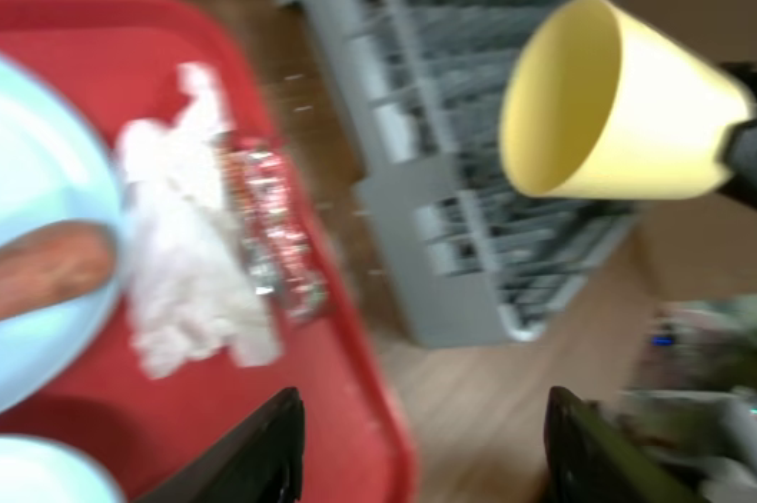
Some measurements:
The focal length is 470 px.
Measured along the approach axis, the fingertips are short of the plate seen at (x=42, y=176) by 15.5 centimetres.
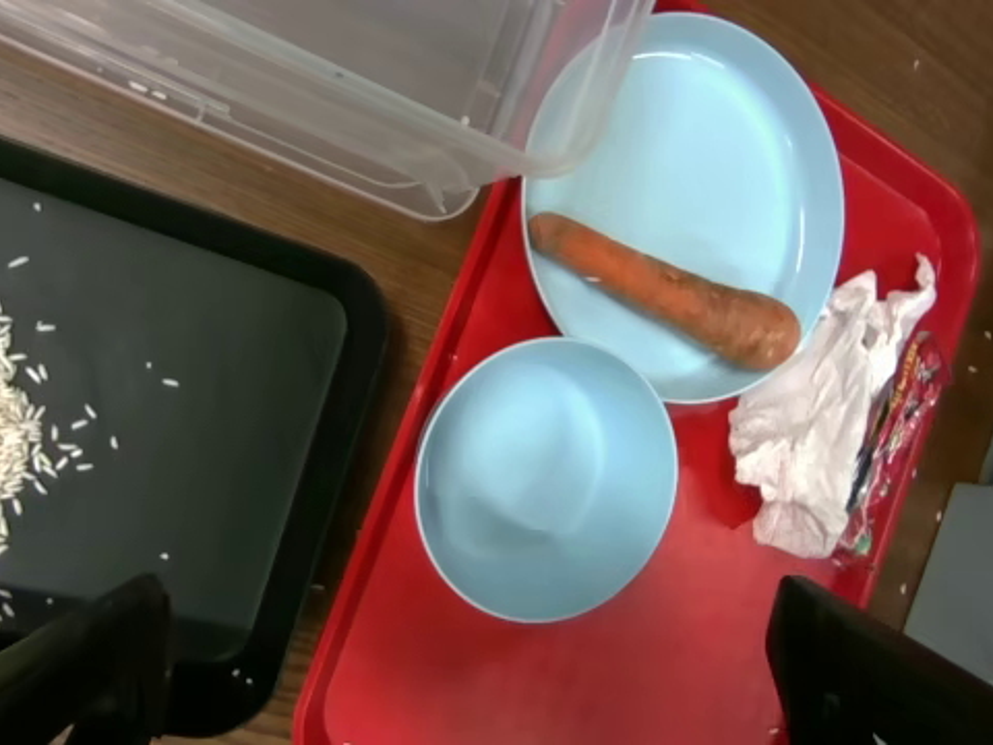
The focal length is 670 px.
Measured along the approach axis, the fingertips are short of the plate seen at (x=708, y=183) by 28.0 centimetres.
